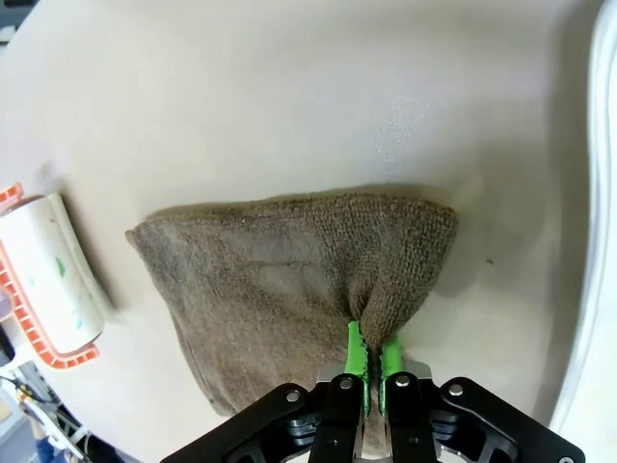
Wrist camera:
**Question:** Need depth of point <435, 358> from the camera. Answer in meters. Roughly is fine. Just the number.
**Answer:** 0.15

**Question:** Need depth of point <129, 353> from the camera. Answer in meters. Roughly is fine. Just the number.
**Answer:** 0.27

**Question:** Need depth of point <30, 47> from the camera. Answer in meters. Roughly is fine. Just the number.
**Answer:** 0.16

